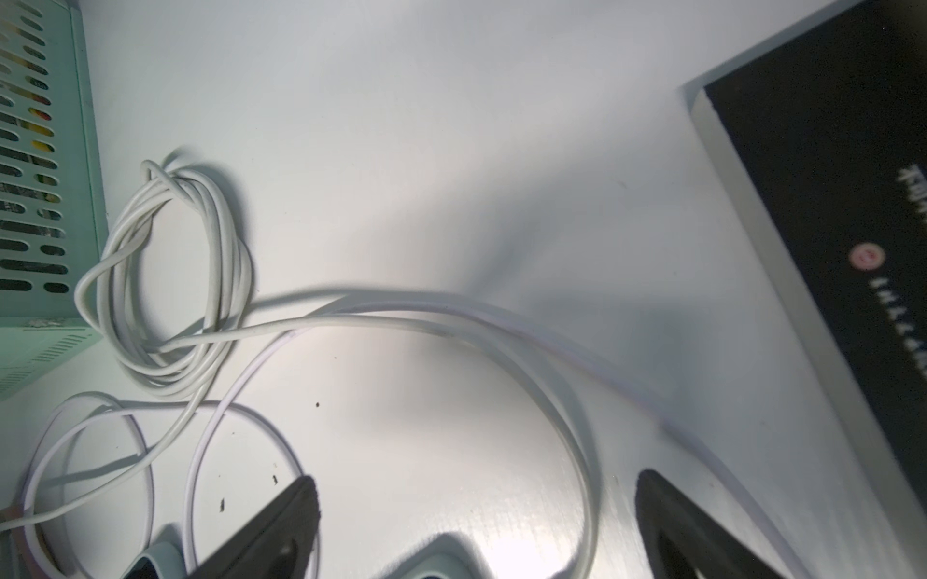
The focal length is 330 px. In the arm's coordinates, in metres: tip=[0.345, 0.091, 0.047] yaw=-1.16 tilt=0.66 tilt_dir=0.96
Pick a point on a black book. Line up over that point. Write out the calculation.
Black book: at (827, 251)
Spot straight below the gripper: (504, 445)
Offset right in the picture ~ 0.096 m
Offset up in the picture ~ 0.064 m
Picture right, in the arm's axes = (cos(yaw), sin(yaw)) = (cos(-1.16), sin(-1.16)) = (0.399, -0.917)
Picture up, in the arm's axes = (-sin(yaw), cos(yaw)) = (0.917, 0.399)
Move = offset right * picture right + offset up * picture up = 0.096 * (0.399, -0.917) + 0.064 * (0.917, 0.399) = (0.097, -0.062) m
Goal = tip + move = (0.345, 0.091) + (0.097, -0.062) = (0.442, 0.029) m
Distance to move = sqrt(0.097**2 + (-0.062)**2) = 0.115 m
Lined up before the move (within 0.02 m)? 0.115 >= 0.02, so no
